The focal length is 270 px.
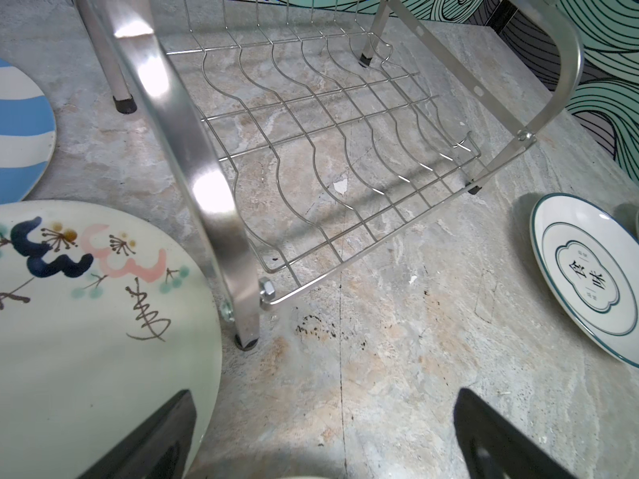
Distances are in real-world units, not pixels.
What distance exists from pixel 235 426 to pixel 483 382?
200 mm

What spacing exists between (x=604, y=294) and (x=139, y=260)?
483 millimetres

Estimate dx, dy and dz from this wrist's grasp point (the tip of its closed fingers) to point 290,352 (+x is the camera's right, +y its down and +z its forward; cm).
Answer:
(-2.2, 2.4, 10.2)

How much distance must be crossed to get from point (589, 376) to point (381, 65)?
1.417 feet

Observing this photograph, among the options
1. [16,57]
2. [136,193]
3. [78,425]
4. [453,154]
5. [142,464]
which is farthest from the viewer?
[453,154]

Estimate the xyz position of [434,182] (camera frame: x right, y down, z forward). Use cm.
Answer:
(13.5, -6.2, 31.3)

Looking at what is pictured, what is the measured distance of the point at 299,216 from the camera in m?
0.25

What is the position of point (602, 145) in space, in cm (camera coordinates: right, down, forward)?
(57.9, -18.0, 54.3)

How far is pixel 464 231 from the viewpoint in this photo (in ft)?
0.98

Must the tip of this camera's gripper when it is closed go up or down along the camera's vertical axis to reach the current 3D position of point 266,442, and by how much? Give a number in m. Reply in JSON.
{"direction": "down", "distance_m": 0.067}

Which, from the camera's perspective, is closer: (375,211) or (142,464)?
(142,464)

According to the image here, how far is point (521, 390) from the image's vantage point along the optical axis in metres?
0.23

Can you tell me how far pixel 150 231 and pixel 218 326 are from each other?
0.258 feet

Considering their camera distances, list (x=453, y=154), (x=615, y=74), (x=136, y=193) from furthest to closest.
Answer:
(x=615, y=74)
(x=453, y=154)
(x=136, y=193)

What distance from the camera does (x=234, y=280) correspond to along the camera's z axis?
3.56 inches

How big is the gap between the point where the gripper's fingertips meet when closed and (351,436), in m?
0.12

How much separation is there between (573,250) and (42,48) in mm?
612

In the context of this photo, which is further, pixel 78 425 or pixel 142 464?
pixel 78 425

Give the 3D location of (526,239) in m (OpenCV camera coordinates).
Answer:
(0.252, 0.001, 0.322)

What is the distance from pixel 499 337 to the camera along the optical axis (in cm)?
24.7

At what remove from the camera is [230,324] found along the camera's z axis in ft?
0.63

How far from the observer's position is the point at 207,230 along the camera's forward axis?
7.8cm

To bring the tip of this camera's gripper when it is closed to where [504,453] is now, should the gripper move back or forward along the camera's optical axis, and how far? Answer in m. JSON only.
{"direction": "back", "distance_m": 0.026}

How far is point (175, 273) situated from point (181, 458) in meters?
0.12

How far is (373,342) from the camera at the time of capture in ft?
0.70

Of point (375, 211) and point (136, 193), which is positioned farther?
point (375, 211)

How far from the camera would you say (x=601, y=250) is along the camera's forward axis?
35.2 cm
